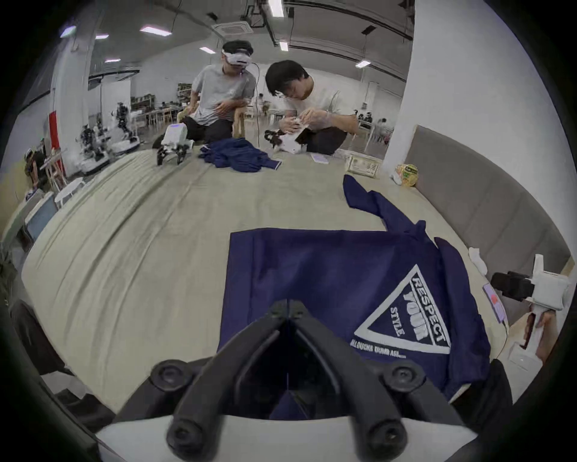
Can you tell me whether the spot at (310, 247) or the spot at (316, 188) is closer to the camera?
Answer:
the spot at (310, 247)
Is it more than 600 millimeters from the camera to the spot at (278, 251)? True or false?
Answer:
false
how far away is the spot at (216, 244) from the camera in this shot
No need to be exact.
Answer:
approx. 324 millimeters
Estimate how far from the lens the spot at (190, 258) is. No need to be exact.
Answer:
approx. 288 millimeters
From the camera's viewpoint, is the spot at (274, 285) closer in than the spot at (392, 269)? True or false?
Answer:
true
